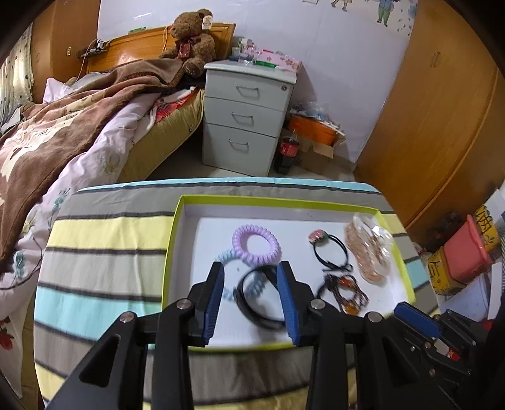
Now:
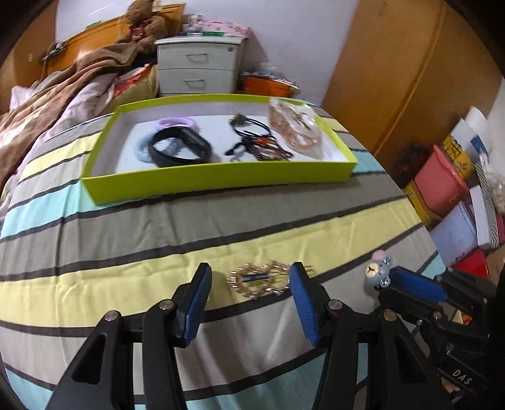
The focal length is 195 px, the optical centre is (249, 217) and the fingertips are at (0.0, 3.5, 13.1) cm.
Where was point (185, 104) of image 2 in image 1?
[263, 207]
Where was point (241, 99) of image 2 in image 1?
[320, 206]
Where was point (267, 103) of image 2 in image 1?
[347, 216]
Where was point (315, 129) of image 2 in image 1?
[388, 262]
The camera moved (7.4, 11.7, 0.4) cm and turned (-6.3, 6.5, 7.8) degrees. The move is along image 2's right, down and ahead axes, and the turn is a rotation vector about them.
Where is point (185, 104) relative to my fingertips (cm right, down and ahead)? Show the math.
Match in image 1: (263, 207)
Lens distortion: too large to triangulate
Depth by eye ≈ 22.4 cm
Right of the camera ≈ -8.7 cm
Down from the camera ≈ -15.4 cm
From the fingertips = (right, down, depth) − fingertips = (-8.7, -15.4, 22.4) − (0.0, 3.5, 13.1) = (-8.7, -18.9, 9.3) cm
Would the fingertips close on that exact spot? no
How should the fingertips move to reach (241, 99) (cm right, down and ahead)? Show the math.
Match in image 1: (320, 206)
Lens distortion: too large to triangulate
Depth by eye ≈ 24.1 cm
Right of the camera ≈ -1.1 cm
Down from the camera ≈ -16.9 cm
From the fingertips = (right, down, depth) − fingertips = (-1.1, -16.9, 24.1) − (0.0, 3.5, 13.1) = (-1.1, -20.4, 11.0) cm
Would the fingertips close on that exact spot? no
